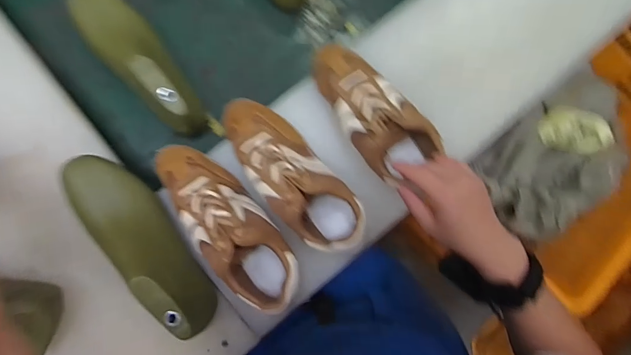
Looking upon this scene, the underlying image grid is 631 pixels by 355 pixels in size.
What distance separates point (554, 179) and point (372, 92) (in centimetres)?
55.6

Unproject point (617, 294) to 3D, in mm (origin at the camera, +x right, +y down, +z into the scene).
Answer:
(930, 360, 1115)

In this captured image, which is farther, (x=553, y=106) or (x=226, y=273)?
(x=553, y=106)

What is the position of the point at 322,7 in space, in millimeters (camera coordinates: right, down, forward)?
(12, -283, 600)

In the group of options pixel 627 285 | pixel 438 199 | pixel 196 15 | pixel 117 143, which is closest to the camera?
pixel 438 199

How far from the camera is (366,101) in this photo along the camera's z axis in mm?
485

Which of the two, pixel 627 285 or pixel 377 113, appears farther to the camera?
pixel 627 285

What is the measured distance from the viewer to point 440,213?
360mm

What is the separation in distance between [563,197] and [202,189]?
744mm

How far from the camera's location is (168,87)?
1.548ft

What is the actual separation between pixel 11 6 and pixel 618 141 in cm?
129.6

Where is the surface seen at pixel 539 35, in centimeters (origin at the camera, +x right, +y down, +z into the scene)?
(38.3, -24.4, 62.1)

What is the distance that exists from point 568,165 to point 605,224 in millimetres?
167

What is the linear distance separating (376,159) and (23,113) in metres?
0.465

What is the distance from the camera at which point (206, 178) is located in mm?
456

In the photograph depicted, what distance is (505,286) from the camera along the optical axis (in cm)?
35.6

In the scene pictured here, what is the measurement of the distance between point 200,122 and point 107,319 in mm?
304

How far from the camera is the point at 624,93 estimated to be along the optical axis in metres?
0.944

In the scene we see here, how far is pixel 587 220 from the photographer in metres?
0.885

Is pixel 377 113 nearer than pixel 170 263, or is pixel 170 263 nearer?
pixel 170 263

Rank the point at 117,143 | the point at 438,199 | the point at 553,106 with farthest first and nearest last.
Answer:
the point at 553,106, the point at 117,143, the point at 438,199

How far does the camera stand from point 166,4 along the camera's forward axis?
23.26 inches

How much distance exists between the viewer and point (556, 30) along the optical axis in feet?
2.017
